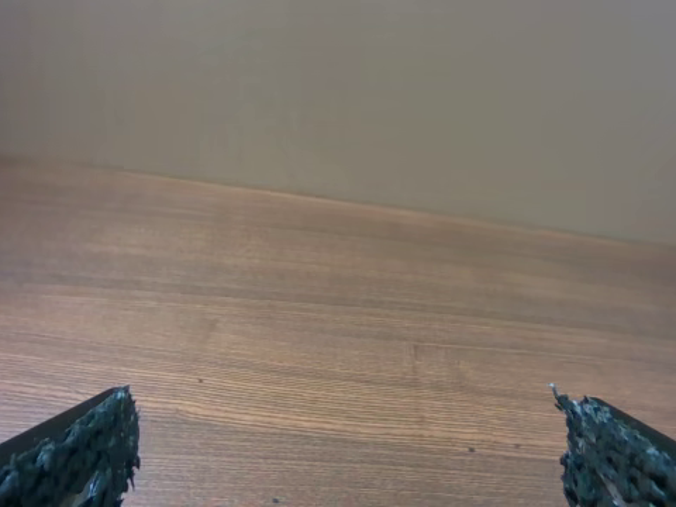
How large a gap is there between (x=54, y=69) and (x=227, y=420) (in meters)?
0.499

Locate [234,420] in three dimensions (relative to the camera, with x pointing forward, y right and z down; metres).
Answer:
(0.295, -0.066, 0.107)

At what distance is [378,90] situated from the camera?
1.826 ft

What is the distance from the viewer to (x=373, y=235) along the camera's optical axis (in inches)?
21.36

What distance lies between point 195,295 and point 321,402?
15.6 centimetres

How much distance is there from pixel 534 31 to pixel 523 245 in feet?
0.832

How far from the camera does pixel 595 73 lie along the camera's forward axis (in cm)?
53.3

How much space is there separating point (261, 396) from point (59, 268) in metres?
0.229

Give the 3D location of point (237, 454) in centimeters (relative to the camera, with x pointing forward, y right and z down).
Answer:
(27.5, -6.0, 12.0)

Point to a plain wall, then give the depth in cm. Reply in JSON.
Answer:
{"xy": [362, 85], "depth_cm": 55.4}

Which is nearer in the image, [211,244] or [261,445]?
[261,445]

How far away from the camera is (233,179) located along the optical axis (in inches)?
24.51

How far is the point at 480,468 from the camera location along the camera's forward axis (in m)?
0.285

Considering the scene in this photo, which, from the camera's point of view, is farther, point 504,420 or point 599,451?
point 504,420

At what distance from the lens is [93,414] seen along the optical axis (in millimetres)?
83

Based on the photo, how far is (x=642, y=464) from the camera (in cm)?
7.1

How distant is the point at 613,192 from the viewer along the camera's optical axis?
60.8 centimetres

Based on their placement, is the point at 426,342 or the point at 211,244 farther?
the point at 211,244
